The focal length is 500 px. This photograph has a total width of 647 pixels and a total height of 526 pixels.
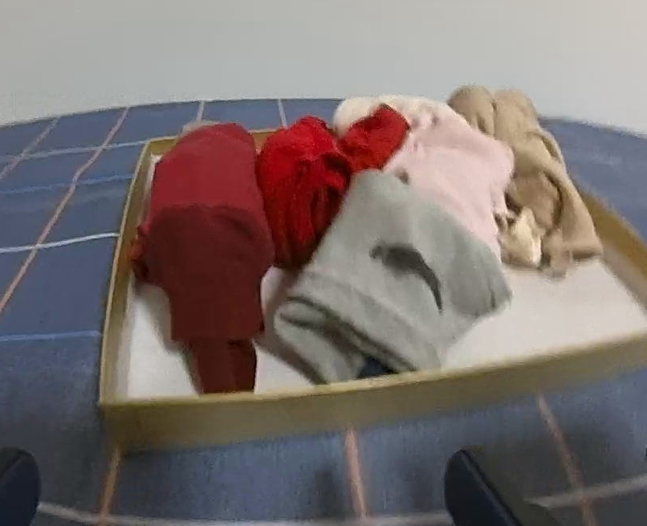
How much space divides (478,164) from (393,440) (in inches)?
6.09

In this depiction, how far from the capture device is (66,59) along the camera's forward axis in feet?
1.57

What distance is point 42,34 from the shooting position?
455 mm

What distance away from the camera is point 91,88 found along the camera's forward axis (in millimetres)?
507

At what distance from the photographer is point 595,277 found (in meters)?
0.28

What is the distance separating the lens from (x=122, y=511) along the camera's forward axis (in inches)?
5.68

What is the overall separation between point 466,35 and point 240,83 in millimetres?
280

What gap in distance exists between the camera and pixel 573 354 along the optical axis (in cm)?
18.7

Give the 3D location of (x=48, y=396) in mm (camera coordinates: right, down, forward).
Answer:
(-118, 57, 183)

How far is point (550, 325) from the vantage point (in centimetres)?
24.0

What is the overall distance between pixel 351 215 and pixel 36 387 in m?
0.16

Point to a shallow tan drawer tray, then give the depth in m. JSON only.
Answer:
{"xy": [399, 399], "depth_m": 0.175}

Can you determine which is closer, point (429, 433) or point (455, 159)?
point (429, 433)

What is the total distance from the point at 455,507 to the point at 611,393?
0.481 feet

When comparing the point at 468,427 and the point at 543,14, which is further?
the point at 543,14

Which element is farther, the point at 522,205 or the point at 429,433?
the point at 522,205

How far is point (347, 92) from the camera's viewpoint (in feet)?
1.85

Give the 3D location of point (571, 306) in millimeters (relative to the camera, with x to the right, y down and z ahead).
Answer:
(143, 21, 255)
